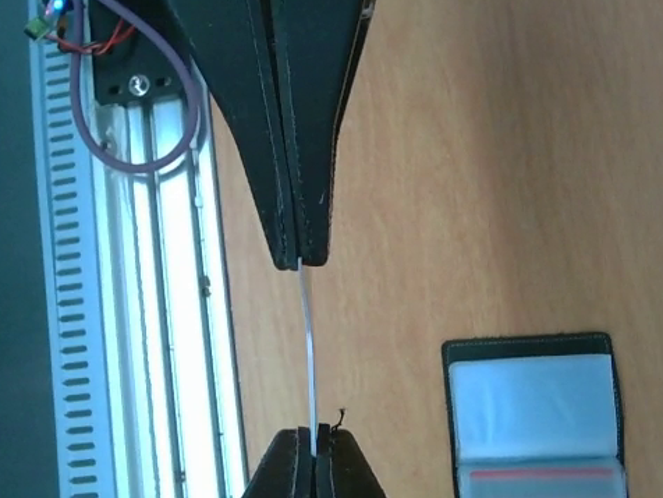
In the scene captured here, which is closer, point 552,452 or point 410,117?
point 552,452

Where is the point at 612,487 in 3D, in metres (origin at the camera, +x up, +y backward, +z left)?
(-0.142, -0.328, -0.168)

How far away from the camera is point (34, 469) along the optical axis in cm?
36.2

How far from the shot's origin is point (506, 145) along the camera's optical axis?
37.3cm

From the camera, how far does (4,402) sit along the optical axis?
1.212ft

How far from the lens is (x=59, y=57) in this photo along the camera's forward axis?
0.40 m

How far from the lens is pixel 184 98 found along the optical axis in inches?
15.52

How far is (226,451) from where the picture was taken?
35.8 centimetres

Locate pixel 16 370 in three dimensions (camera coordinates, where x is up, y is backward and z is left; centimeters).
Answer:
(-8.5, -37.2, 22.2)

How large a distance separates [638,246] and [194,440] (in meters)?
0.32

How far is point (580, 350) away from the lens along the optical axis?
1.134ft

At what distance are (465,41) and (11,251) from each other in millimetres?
355

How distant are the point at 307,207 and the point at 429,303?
25.7 cm

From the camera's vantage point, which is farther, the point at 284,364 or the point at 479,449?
the point at 284,364

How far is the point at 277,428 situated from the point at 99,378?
5.04 inches

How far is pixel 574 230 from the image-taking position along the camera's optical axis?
36.2 centimetres

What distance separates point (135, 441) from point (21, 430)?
3.27 inches

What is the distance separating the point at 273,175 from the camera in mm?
116

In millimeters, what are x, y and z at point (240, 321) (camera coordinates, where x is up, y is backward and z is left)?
(-49, -370, 62)

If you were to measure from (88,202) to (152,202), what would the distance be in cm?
4.7

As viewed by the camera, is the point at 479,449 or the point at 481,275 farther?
the point at 481,275
